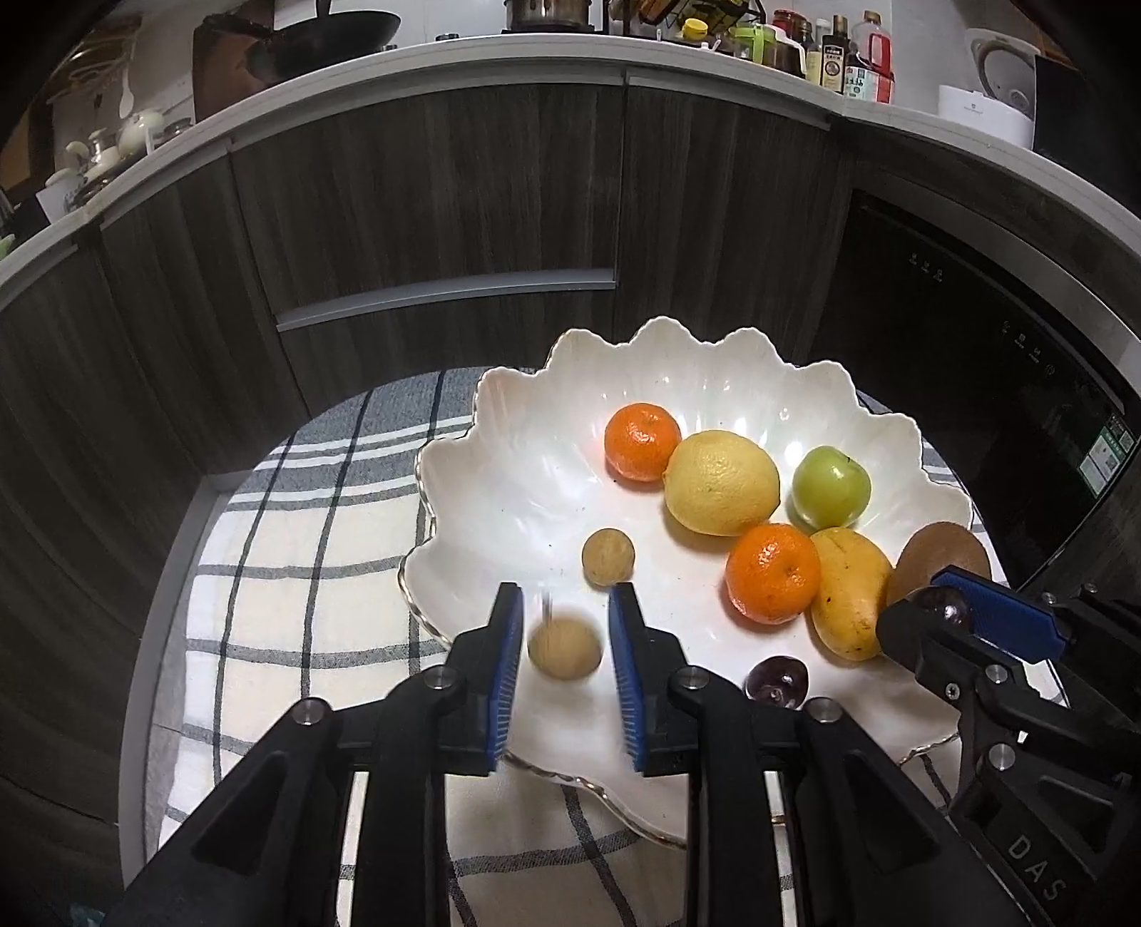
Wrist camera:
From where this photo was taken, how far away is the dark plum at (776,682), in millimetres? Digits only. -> 156
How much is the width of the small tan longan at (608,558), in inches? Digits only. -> 1
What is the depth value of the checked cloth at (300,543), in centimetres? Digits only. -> 24
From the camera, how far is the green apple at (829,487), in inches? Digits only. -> 8
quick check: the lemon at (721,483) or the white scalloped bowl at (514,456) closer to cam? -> lemon
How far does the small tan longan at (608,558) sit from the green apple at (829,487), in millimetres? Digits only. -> 126
